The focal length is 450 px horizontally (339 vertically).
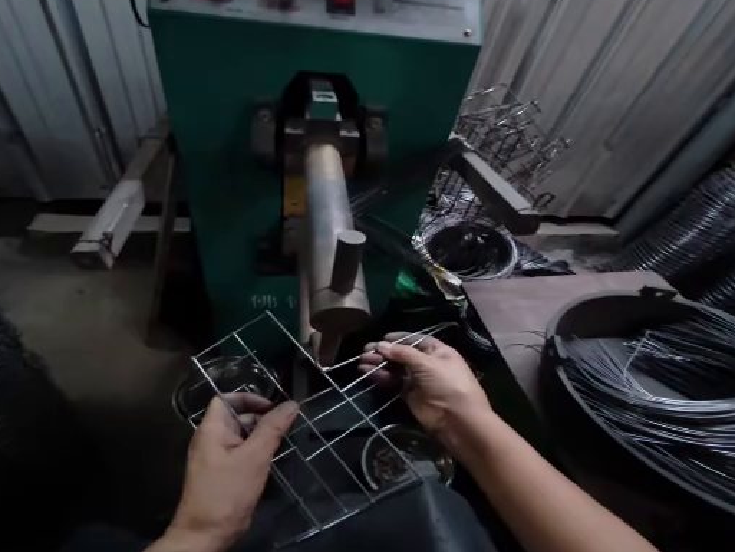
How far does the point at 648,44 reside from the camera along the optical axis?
112.4 cm

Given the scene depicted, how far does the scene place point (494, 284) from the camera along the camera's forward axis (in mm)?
891

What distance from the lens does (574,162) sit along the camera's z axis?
1.432 meters

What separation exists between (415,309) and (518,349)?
0.940ft

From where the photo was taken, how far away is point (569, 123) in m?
1.309

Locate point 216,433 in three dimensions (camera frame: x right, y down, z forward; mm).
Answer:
(-105, 146, 334)

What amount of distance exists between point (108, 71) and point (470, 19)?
92.0cm

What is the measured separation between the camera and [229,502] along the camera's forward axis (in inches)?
11.85

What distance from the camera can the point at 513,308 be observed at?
0.820 m

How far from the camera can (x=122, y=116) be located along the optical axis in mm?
1118

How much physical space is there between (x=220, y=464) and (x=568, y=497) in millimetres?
230

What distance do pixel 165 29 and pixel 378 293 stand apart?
596mm

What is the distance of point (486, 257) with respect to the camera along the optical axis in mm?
1167

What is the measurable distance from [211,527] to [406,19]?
0.609m

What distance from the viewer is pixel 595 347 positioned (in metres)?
0.710

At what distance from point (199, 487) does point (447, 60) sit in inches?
22.64

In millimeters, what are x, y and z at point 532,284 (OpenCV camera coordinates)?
(325, 20, 890)

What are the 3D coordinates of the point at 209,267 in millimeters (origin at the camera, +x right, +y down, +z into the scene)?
(-268, -22, 787)
